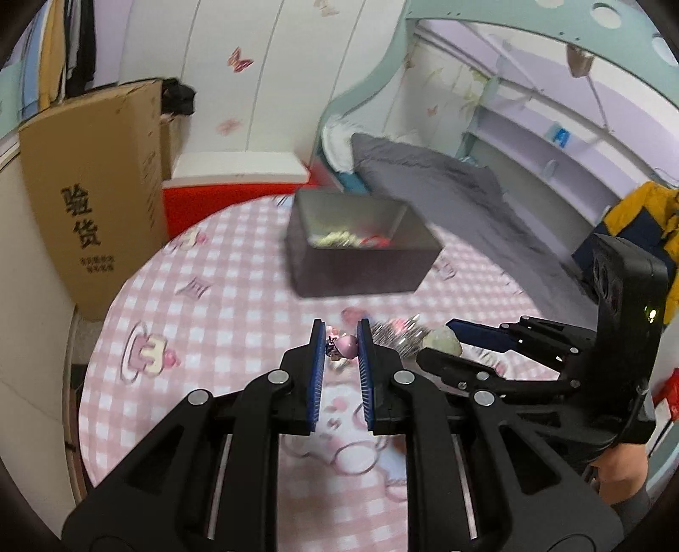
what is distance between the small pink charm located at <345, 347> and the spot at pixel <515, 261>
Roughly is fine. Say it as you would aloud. One hundred centimetres
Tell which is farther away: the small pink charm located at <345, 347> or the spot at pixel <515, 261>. The spot at pixel <515, 261>
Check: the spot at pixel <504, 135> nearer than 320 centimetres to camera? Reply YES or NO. YES
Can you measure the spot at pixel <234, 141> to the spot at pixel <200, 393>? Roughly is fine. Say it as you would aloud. One hundred thirty-nine centimetres
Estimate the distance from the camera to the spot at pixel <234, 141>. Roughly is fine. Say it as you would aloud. One hundred eighteen centimetres
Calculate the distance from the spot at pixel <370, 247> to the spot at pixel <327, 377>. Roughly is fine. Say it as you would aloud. Eleven centimetres
